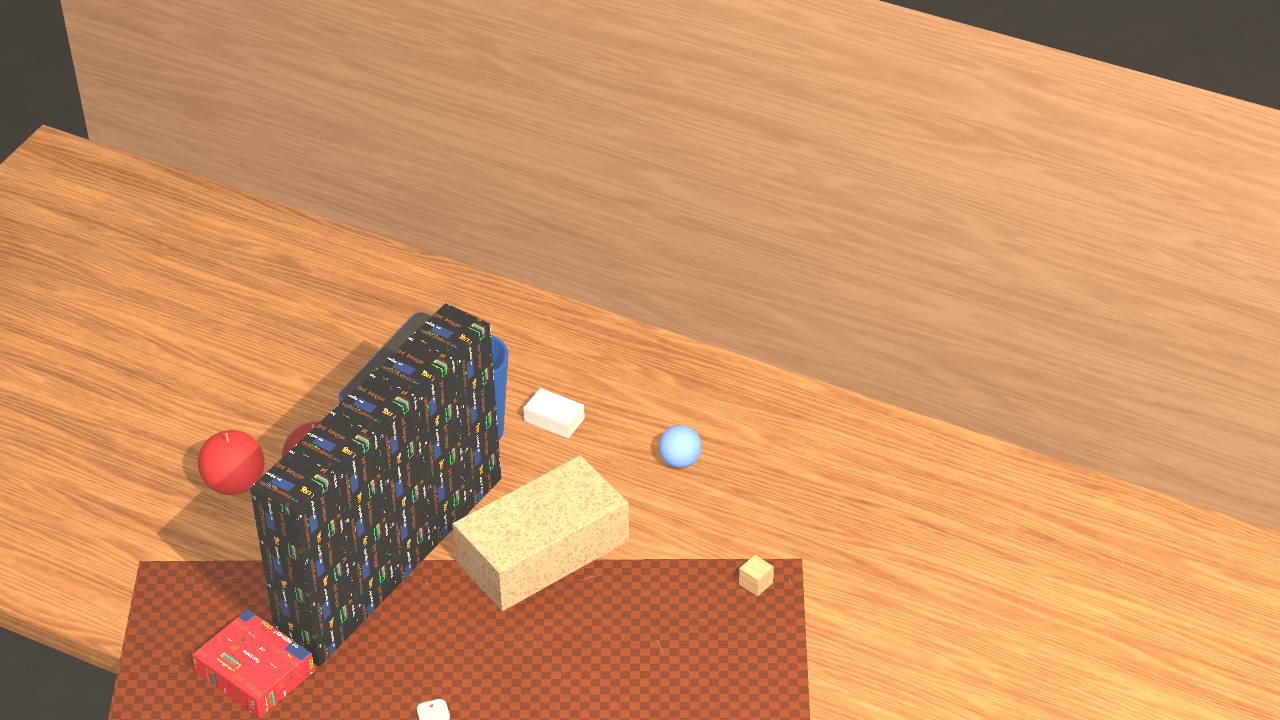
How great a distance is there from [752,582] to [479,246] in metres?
0.639

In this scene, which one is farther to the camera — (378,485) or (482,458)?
(482,458)

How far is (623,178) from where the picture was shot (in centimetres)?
272.6

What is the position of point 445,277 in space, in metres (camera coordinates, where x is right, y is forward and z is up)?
(-0.210, 2.783, 0.089)

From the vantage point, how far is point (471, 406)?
2.450 metres

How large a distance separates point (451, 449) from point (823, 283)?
1.544 feet

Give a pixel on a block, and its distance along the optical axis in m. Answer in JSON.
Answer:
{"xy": [756, 575], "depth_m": 2.436}

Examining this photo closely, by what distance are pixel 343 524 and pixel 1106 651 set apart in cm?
71.3

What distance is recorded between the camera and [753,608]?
243.7 centimetres

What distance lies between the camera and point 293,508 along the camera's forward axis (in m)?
2.248

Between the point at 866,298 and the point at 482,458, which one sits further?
the point at 866,298

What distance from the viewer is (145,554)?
8.196 ft

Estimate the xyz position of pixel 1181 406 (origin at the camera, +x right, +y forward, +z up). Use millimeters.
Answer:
(538, 2569, -46)

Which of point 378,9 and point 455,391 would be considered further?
point 378,9

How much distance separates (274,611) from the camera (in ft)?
7.801

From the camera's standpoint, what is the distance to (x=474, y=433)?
8.125 feet

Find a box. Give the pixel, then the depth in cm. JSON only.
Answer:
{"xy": [379, 482], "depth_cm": 235.4}

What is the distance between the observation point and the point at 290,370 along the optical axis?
2.682 metres

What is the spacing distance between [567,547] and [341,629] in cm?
22.5
